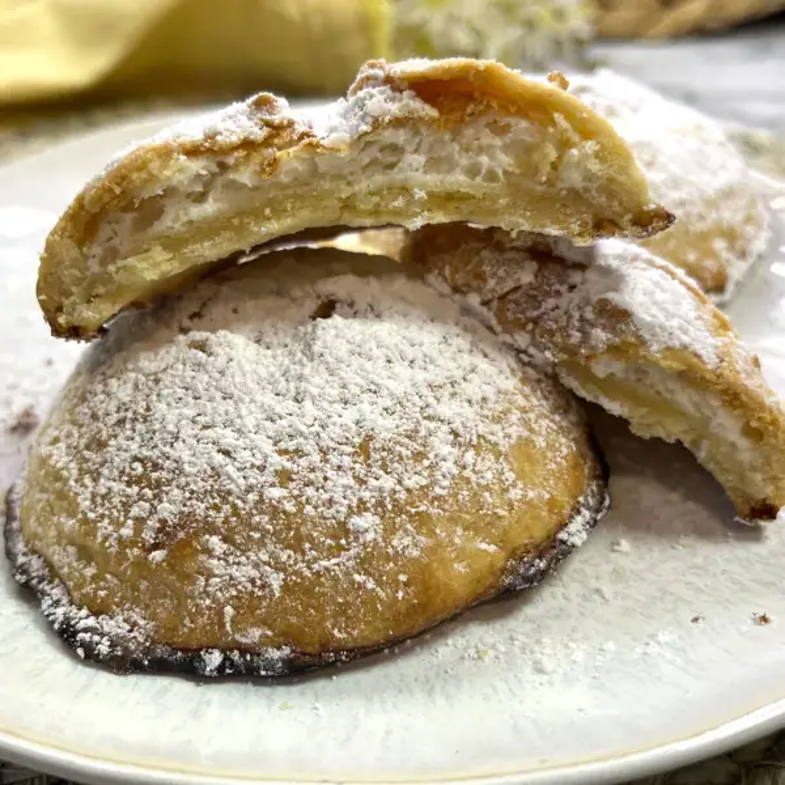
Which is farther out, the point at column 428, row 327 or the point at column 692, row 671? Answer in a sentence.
The point at column 428, row 327 is farther.
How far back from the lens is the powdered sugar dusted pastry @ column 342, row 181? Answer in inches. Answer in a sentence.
It's about 8.3 in away.
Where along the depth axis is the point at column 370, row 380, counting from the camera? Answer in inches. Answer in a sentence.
That's 8.4 in.
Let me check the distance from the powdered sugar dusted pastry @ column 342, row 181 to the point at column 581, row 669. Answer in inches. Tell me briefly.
Around 3.1 in, point to point.
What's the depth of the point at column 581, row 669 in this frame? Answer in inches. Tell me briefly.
About 7.6 in from the camera.
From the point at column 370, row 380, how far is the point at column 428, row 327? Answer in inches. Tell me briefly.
Best guess: 0.6 in.
